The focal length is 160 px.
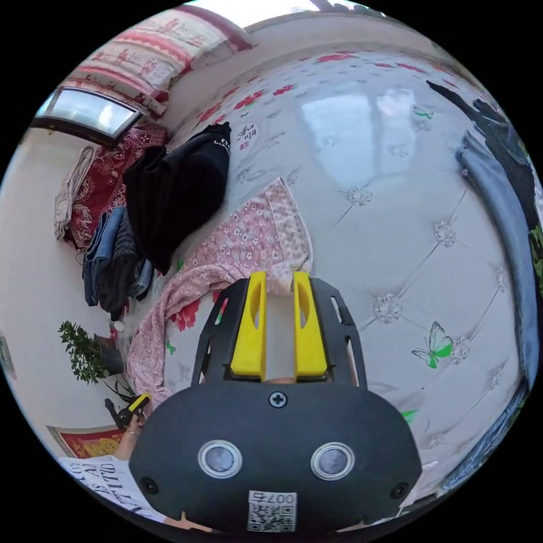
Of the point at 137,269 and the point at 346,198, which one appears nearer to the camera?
the point at 346,198

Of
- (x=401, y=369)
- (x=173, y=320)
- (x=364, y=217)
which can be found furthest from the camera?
(x=173, y=320)

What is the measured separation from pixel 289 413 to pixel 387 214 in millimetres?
247

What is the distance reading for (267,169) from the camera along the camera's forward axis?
0.303 metres

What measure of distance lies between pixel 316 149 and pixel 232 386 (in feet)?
1.215

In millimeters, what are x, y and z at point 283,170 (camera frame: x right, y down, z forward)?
(21, -216, 281)

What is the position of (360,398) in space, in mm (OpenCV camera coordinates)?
(31, 43, 42)

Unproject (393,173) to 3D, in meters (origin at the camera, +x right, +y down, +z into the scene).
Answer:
(0.191, -0.163, 0.175)

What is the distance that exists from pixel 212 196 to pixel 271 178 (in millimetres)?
145

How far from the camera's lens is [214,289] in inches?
12.50

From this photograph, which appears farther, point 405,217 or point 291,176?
point 291,176

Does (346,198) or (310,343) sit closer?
(310,343)

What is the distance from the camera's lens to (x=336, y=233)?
0.702 feet

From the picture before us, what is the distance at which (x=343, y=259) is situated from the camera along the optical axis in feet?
0.672

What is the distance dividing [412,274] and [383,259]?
4.4cm

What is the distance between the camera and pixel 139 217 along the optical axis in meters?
0.280

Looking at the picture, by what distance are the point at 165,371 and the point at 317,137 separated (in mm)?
786

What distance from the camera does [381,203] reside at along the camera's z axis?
0.604 ft

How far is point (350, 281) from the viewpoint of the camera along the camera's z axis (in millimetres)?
196

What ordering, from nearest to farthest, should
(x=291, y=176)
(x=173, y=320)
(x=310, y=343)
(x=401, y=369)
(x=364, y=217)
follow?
(x=310, y=343), (x=401, y=369), (x=364, y=217), (x=291, y=176), (x=173, y=320)

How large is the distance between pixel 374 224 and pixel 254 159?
0.321 meters

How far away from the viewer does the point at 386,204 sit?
7.09 inches

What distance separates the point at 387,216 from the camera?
179 millimetres
